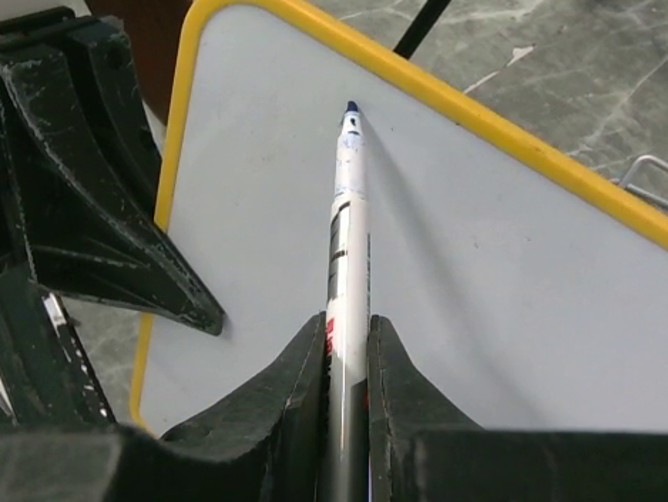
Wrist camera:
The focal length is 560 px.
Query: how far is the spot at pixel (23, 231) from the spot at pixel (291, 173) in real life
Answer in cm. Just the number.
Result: 11.3
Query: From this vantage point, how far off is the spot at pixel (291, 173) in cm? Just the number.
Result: 18.1
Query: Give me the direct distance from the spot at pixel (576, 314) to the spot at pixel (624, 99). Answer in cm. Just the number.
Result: 33.1
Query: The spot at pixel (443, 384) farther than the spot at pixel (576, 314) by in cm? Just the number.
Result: 3.6
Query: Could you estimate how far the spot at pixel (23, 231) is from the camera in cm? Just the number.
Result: 22.0
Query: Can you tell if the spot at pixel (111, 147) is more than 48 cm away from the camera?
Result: No
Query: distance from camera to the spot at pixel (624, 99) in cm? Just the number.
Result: 41.5
